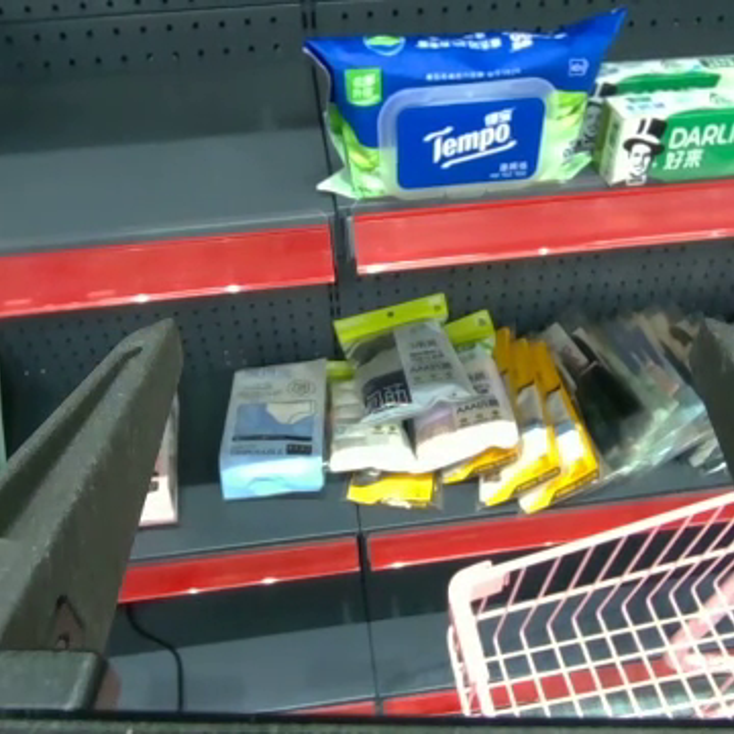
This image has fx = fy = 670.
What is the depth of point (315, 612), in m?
1.063
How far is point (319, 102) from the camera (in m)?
0.597
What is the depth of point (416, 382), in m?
0.780
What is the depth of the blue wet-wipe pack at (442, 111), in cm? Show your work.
Physical span ≈ 16.7 cm
Edge pixels: (327, 122), (587, 98)
Span in pixels = √((587 − 327)² + (122 − 98)²) = 261 px
Distance = focal length × physical span / span in pixels = 670 × 16.7 / 261 = 42.9 cm
